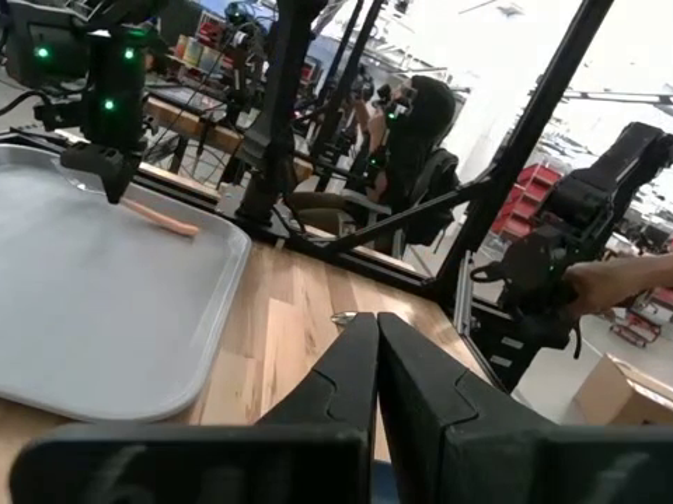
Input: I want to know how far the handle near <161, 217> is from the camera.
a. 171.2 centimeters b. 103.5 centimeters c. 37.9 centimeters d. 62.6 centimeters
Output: d.
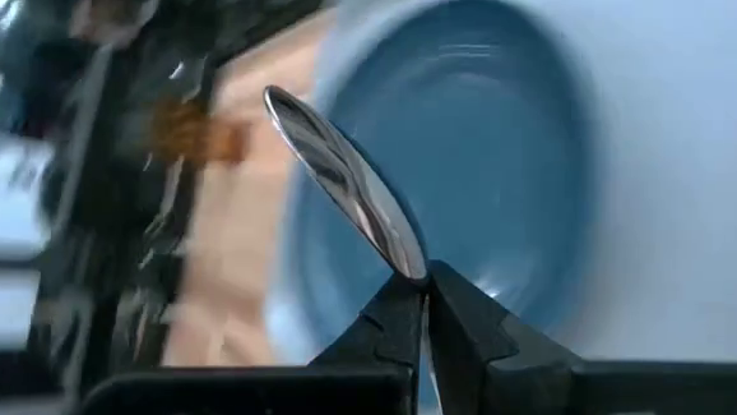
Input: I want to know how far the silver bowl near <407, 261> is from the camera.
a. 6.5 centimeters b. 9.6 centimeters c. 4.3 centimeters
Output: b.
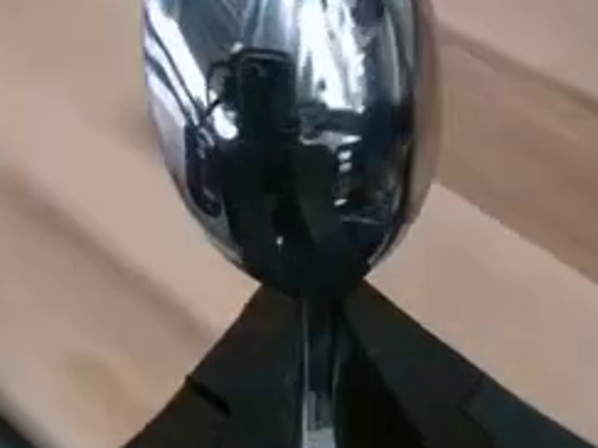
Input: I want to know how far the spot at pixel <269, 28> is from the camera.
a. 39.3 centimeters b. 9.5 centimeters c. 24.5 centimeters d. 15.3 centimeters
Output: b.
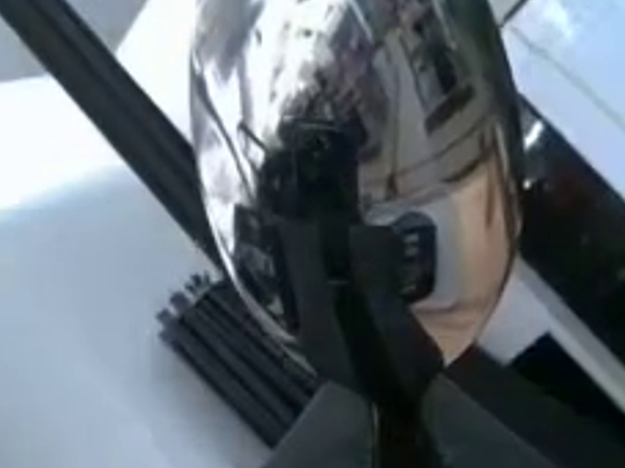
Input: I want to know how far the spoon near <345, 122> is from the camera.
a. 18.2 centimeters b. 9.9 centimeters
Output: b.
